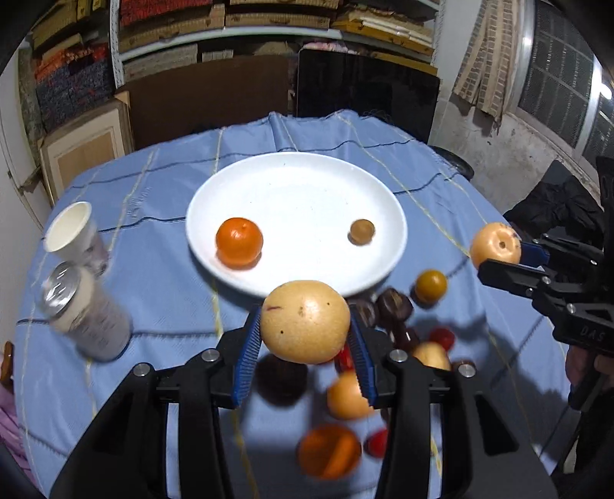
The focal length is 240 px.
[request] Could you estimate how far the surface at (358, 367) is from the camera? I need it in centimeters. Number only.
[reply] 8.6
[request] What's the depth to the surface at (445, 102)? I need it in centimeters. Number only.
[reply] 118.2
[request] Is the separation between the surface at (115, 253) and the camera under 10 cm?
[reply] no
[request] How far into the scene is the surface at (217, 169), counting from the camera? I need it in centimeters. Number only.
[reply] 37.0
[request] Say the depth of the surface at (391, 88). I need it in centimeters. Number only.
[reply] 106.0
[request] Which would the camera see as farther away: the surface at (284, 206) or the surface at (449, 111)?
[reply] surface at (449, 111)
